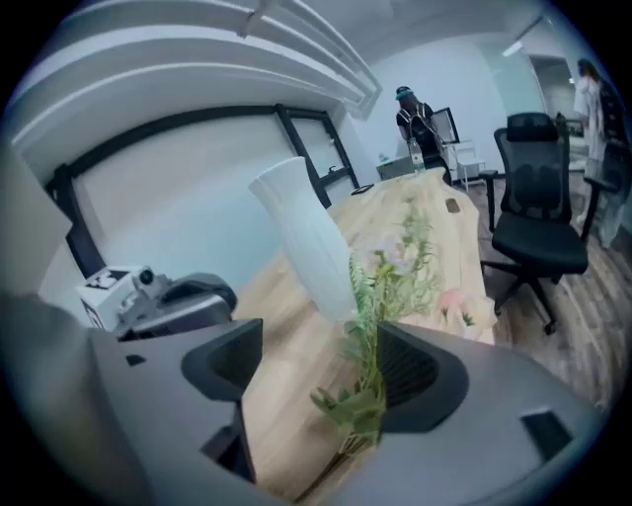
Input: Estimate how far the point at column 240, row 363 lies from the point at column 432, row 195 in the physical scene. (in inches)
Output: 27.1 in.
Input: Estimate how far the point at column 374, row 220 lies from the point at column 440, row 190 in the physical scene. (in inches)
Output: 12.6 in.
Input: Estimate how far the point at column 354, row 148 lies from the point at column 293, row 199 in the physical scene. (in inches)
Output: 88.5 in.
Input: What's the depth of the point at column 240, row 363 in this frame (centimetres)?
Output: 6.1 cm.
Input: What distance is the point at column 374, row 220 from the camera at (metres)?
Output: 0.504 m.
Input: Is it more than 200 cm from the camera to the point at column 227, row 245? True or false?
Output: False.
